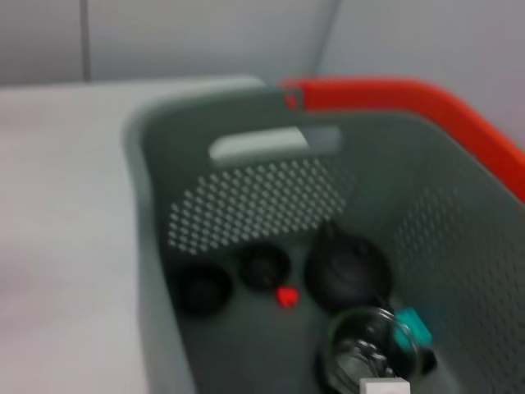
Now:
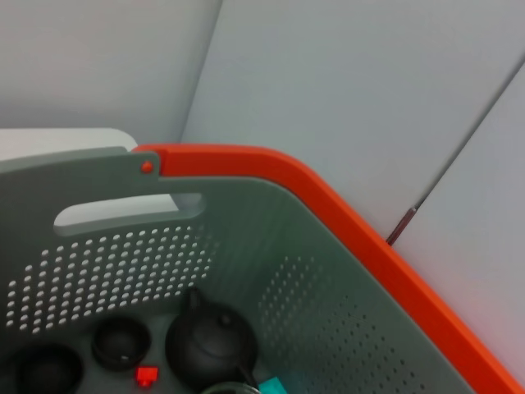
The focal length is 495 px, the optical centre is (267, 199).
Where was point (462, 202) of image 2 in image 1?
out of view
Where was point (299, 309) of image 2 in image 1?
[438, 243]
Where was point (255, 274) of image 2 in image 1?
[391, 208]
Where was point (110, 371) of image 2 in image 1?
[256, 291]
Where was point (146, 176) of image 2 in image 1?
[288, 108]
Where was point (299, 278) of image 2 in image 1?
[441, 212]
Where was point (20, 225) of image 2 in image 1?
[181, 154]
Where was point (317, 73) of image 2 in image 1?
out of view
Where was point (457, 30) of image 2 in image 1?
out of view
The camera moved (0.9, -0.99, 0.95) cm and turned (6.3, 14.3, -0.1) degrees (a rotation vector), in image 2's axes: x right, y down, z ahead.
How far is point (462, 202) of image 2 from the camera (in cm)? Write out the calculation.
In image 1: out of view, so can't triangulate
Depth ≈ 37.7 cm
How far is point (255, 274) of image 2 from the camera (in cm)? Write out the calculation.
In image 1: (391, 208)
Lens distortion: small
Without the rotation = (391, 208) rotated by (-6.3, -14.3, 0.1) degrees = (265, 262)
Disparity in y = 262 - 274 = -12 px
Pixels from centre = 262 - 199 = 63 px
Depth = (focal length · move down - pixels from centre · move ahead) / disparity = (495 · (-0.99) - 63 · 0.95) / (-12) = (-490.05 - 59.85) / (-12) = -549.9 / (-12) = 45.8 cm
